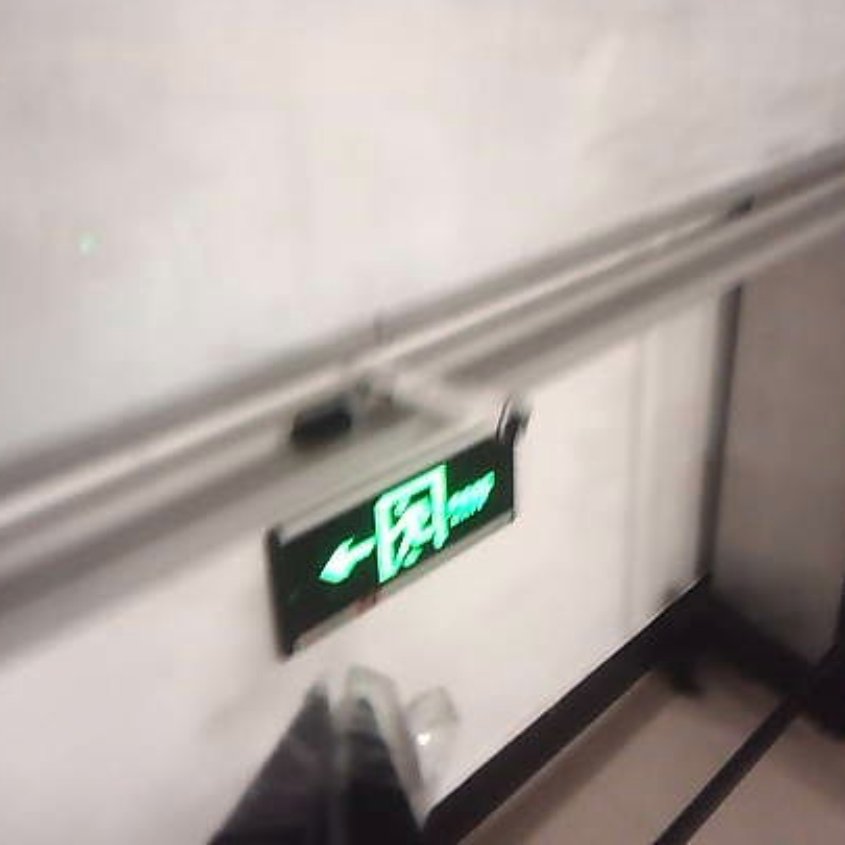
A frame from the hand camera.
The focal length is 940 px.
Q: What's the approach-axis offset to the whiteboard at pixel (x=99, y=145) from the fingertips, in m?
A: Something like 0.322 m.
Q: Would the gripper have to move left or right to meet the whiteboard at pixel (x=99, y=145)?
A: Pretty sure it's left.
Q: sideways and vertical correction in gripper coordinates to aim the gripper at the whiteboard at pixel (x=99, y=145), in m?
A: Go 0.130 m left and 0.039 m down.
